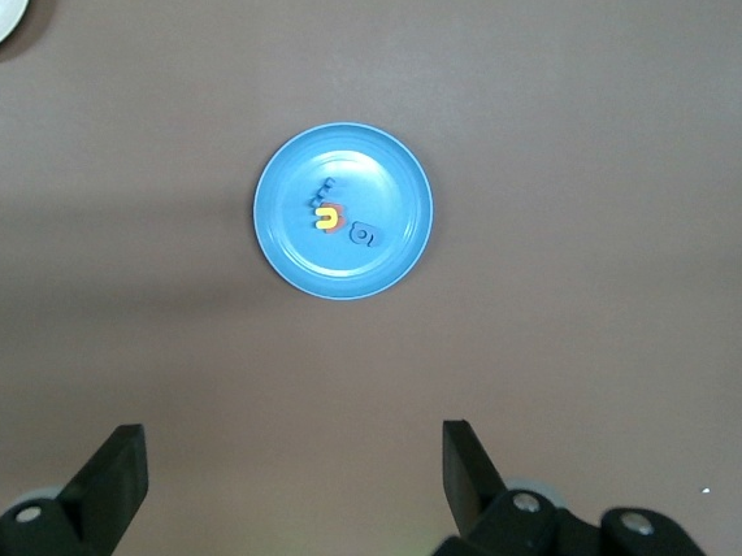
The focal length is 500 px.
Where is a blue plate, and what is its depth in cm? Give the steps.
Location: (342, 199)
Endpoints: (280, 274), (406, 148)
Apparent size = √((406 - 280)² + (274 - 148)²) = 178 px
True size ≈ 19.7 cm
Distance = focal length · true size / apparent size = 500 · 19.7 / 178 = 55.3 cm
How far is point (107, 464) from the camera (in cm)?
12.4
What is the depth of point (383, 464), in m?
0.647
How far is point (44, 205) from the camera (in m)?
0.564
